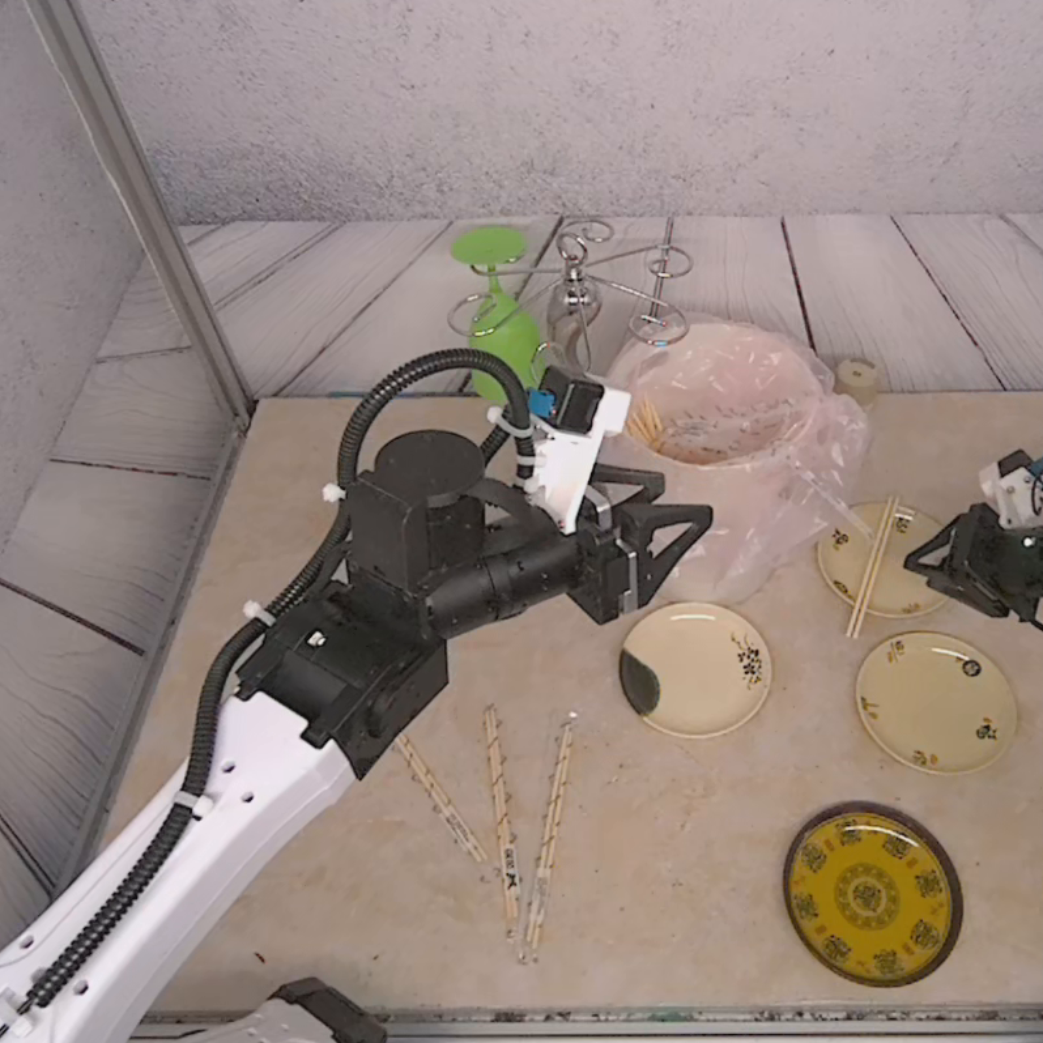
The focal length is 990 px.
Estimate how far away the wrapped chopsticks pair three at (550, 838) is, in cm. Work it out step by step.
Edge pixels: (526, 964), (573, 712)
Actual span ≈ 22.3 cm
Span in pixels = √((573 - 526)² + (964 - 712)²) = 256 px
Depth = focal length × actual span / span in pixels = 990 × 22.3 / 256 = 86.2 cm
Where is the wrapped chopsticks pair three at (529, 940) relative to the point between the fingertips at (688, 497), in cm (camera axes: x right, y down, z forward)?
-12.6, 37.4, 16.6
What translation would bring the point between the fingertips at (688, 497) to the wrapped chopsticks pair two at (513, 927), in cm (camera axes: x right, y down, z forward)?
-14.1, 36.6, 17.2
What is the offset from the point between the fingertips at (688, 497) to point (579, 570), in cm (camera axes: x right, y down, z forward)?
-6.8, 4.2, -6.5
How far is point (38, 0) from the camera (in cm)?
86.7
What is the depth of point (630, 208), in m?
1.075
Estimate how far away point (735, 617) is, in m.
1.009
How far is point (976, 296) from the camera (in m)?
1.165
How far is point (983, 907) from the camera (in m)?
0.839
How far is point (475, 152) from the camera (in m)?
1.026
